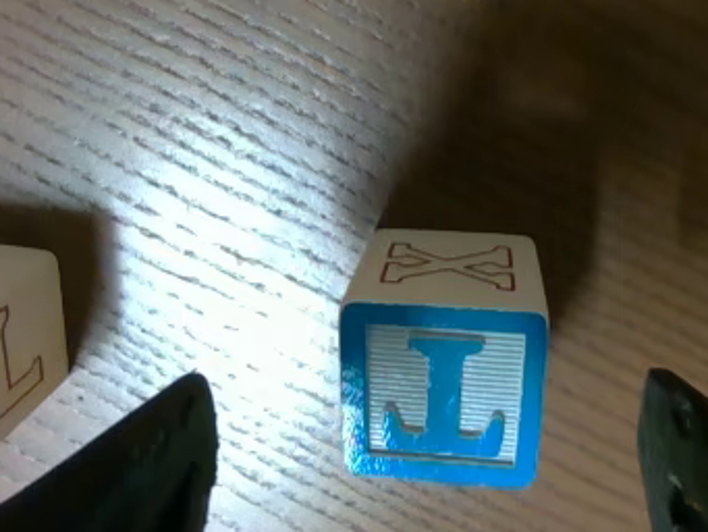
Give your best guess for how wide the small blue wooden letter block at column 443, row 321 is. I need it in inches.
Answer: Close to 1.1 inches.
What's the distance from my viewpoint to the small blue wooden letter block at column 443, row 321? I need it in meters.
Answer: I'd estimate 0.095 meters.
